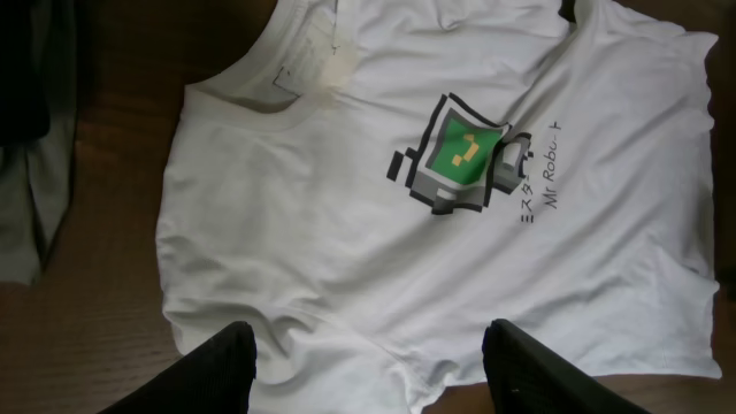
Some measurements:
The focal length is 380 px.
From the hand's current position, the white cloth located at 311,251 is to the left.
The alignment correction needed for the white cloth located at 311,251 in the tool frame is 4.5 cm to the left and 8.4 cm down.
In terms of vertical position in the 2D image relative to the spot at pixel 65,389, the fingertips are further up.
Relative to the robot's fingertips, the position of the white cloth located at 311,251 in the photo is higher.
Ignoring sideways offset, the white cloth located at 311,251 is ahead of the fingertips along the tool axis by 17.2 cm.
